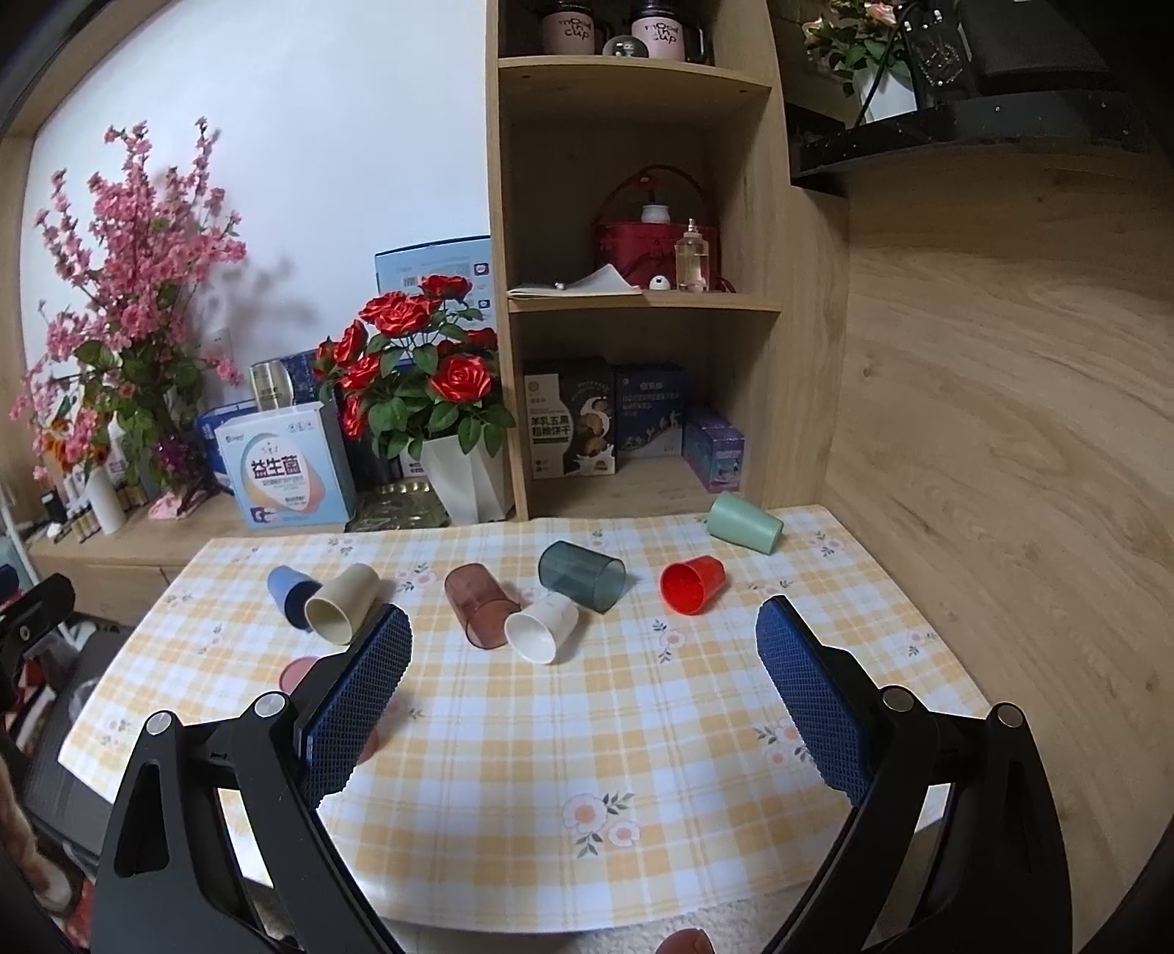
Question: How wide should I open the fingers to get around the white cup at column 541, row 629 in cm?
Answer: I'd estimate 5.8 cm.

